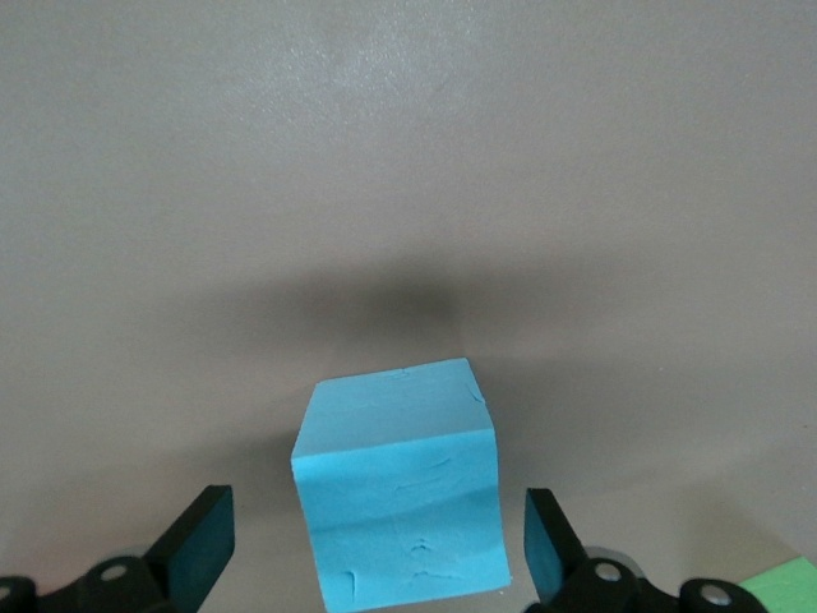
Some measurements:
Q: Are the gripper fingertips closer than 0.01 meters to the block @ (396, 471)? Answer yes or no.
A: no
